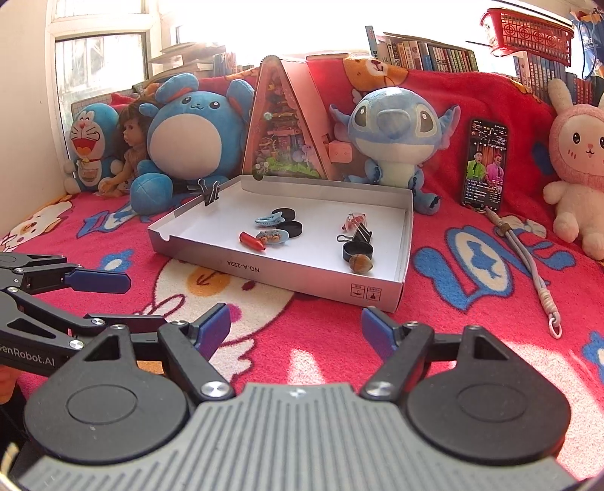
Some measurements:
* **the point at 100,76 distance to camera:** 0.606 m
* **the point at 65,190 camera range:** 0.568 m
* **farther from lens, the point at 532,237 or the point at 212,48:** The point at 212,48
